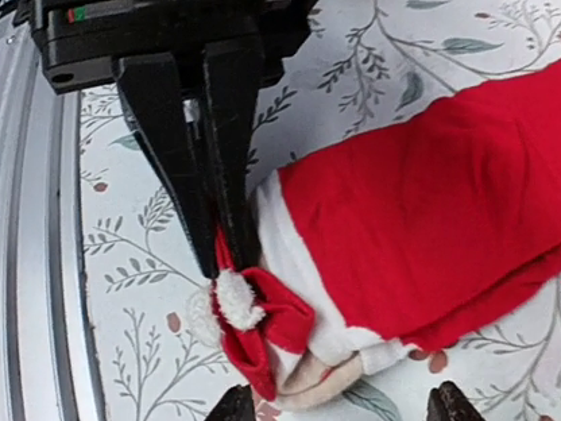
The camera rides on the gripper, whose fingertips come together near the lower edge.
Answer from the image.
the bright red sock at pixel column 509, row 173 horizontal side vs hand: right
remaining stroke from the gripper tips to the bright red sock: 82 millimetres
